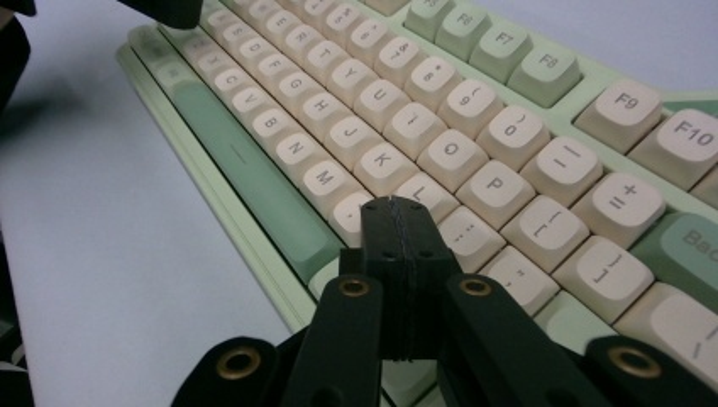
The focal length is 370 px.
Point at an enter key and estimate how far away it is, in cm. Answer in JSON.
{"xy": [676, 250], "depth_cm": 9.3}
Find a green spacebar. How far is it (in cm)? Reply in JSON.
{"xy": [302, 236], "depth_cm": 12.3}
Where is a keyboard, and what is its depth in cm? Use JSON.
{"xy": [331, 104], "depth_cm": 14.7}
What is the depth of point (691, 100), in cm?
11.6
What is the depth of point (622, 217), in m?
0.100
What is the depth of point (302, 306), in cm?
11.5
